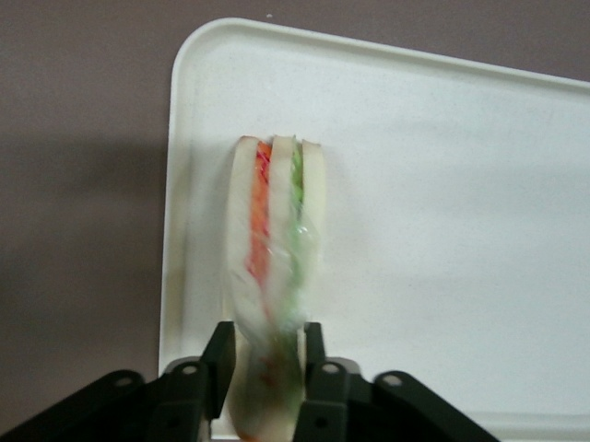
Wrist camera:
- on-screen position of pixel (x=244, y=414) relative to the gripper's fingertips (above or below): below
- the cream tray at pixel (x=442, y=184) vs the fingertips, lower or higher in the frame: higher
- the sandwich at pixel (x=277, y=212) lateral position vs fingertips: right 0.3 cm
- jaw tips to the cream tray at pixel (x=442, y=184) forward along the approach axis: 8.4 cm
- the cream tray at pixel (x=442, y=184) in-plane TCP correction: right 10.9 cm / up 6.7 cm
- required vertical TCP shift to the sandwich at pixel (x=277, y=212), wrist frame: up 5.9 cm
